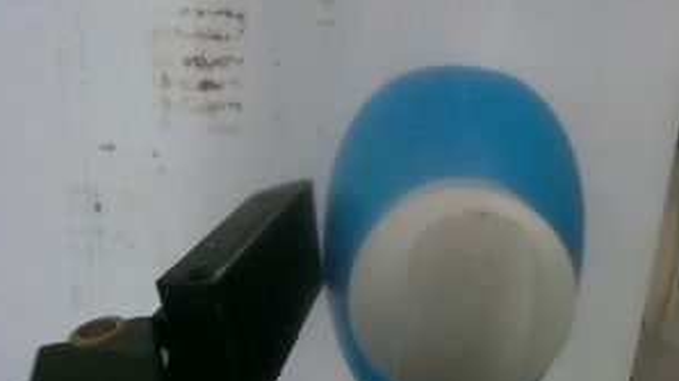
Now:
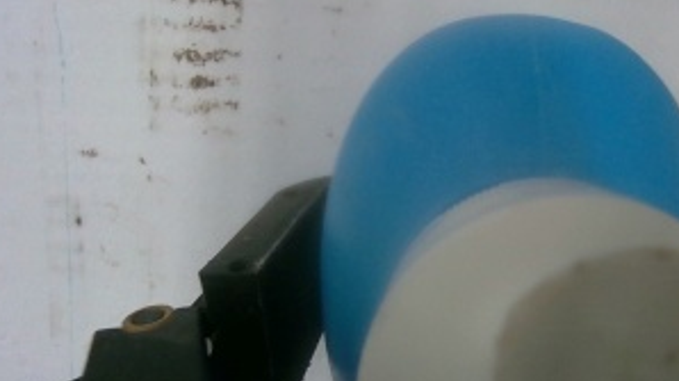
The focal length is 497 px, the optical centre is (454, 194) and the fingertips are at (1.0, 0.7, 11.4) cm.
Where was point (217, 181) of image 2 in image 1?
[222, 172]
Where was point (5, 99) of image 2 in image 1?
[32, 98]
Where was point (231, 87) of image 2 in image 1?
[234, 90]
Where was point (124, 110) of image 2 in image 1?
[139, 109]
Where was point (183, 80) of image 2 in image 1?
[192, 84]
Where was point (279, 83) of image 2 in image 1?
[277, 86]
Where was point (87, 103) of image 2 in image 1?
[106, 103]
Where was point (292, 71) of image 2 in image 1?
[289, 76]
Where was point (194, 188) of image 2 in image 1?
[202, 178]
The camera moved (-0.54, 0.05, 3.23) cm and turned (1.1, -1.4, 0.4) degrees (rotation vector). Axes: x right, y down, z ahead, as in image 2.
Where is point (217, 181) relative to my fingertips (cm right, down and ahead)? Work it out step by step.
Match in image 1: (222, 172)
Lens distortion: small
Corrected for the turn = (222, 172) rotated by (-1.1, 1.4, -0.4) degrees = (237, 183)
Disparity in x = 237 - 217 = 20 px
Pixels from centre = 237 - 454 = -217 px
Depth = (focal length · move right - pixels from centre · move ahead) / disparity = (497 · (-0.54) - (-217) · 3.23) / 20 = (-268.38 - (-700.91)) / 20 = 432.53 / 20 = 21.6 cm
Right of the camera = (x - centre x) · depth / focal length = (217 - 454) · 21.6 / 497 = -10.3 cm
Down from the camera = (y - centre y) · depth / focal length = (181 - 194) · 21.6 / 497 = -0.6 cm
Offset = (right, down, depth) - fingertips = (-10.3, -0.6, 21.6) - (1.0, 0.7, 11.4) = (-11.3, -1.3, 10.2) cm
If I closed now, would that point be between the fingertips? no
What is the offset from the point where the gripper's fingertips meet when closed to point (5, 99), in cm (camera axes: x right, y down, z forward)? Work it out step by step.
Match in image 1: (32, 98)
Lens distortion: small
Corrected for the turn = (32, 98) rotated by (-1.1, 1.4, -0.4) degrees = (53, 113)
Disparity in x = 53 - 5 = 48 px
Pixels from centre = 53 - 454 = -401 px
Depth = (focal length · move right - pixels from centre · move ahead) / disparity = (497 · (-0.54) - (-401) · 3.23) / 48 = (-268.38 - (-1295.23)) / 48 = 1026.85 / 48 = 21.4 cm
Right of the camera ≈ -19.5 cm
Down from the camera ≈ -4.2 cm
Offset = (right, down, depth) - fingertips = (-19.5, -4.2, 21.4) - (1.0, 0.7, 11.4) = (-20.5, -4.9, 10.0) cm
If I closed now, would that point be between the fingertips? no
